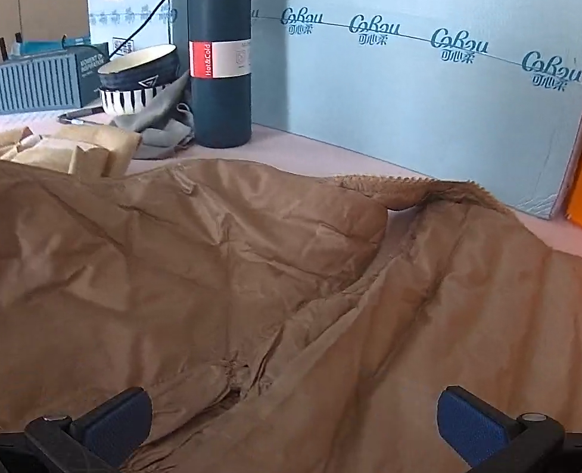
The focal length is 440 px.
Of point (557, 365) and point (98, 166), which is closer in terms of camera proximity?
point (557, 365)

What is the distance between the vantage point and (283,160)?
46.7 cm

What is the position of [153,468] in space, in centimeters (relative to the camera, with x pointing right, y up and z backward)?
(-5.5, -9.0, -15.3)

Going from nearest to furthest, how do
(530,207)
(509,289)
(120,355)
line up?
(120,355), (509,289), (530,207)

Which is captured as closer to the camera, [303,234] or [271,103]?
[303,234]

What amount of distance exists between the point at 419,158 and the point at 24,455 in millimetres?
438

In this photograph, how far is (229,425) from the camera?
172 millimetres

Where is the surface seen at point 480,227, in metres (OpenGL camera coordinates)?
(0.146, 0.010, -0.323)

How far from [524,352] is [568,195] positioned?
239mm

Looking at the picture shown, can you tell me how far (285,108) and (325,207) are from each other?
0.261 m

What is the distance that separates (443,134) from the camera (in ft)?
1.364

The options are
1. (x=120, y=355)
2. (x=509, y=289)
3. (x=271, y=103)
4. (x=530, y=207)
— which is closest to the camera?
(x=120, y=355)

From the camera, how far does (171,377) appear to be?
0.193 m

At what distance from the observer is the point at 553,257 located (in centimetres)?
30.8

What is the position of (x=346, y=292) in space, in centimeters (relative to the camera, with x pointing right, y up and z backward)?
(3.1, -3.1, -24.6)

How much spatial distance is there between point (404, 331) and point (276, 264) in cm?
8.5

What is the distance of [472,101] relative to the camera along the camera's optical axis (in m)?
0.382

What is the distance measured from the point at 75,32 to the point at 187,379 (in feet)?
8.004

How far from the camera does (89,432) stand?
0.086m

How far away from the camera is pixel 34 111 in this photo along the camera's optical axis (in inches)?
26.36

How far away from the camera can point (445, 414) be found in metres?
0.115

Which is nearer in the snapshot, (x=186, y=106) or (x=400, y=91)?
(x=400, y=91)

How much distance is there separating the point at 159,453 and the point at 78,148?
27.8cm
